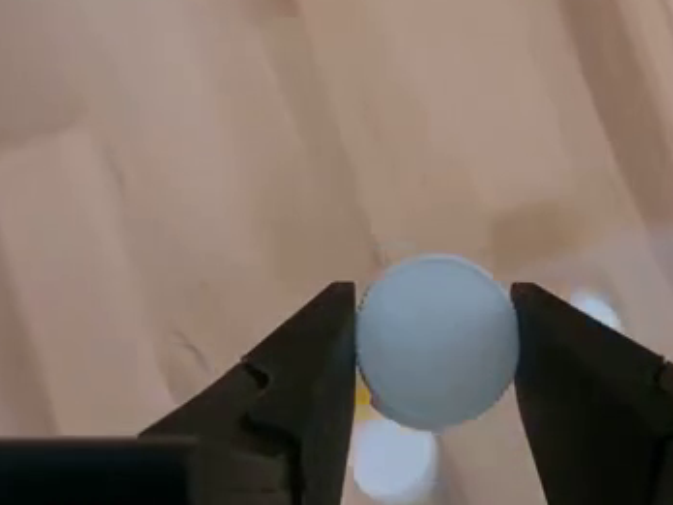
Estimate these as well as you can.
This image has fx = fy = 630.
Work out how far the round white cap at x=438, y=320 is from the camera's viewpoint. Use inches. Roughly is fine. 4 inches
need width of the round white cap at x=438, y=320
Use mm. 23 millimetres
